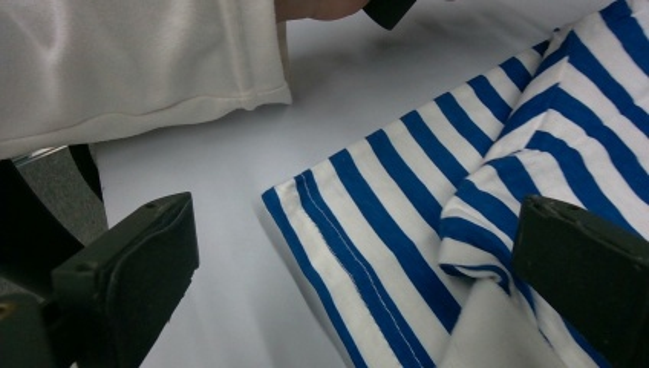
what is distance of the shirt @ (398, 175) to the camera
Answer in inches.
5.5 in
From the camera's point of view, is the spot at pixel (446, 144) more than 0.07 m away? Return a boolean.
true
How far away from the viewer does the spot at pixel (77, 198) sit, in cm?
100.2 cm
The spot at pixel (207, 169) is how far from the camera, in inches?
6.1 in
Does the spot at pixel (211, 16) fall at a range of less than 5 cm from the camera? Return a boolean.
false
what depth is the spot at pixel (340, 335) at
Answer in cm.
11.1 cm
